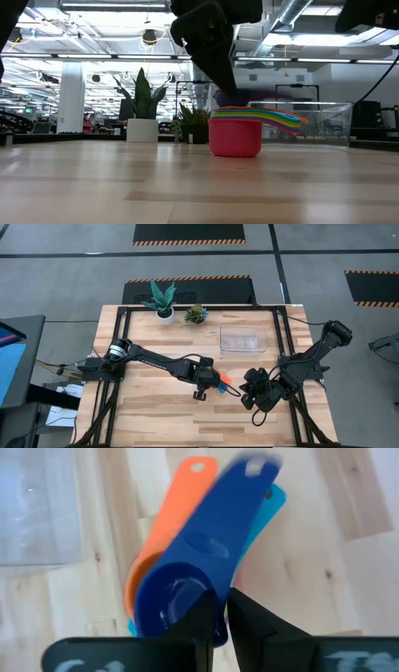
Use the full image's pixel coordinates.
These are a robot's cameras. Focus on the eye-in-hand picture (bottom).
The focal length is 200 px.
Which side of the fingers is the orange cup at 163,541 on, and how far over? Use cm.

Just about 3.5cm to the left.

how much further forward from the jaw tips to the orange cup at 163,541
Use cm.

3.5cm ahead.

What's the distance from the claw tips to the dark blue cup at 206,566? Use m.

0.021m from the fingertips.

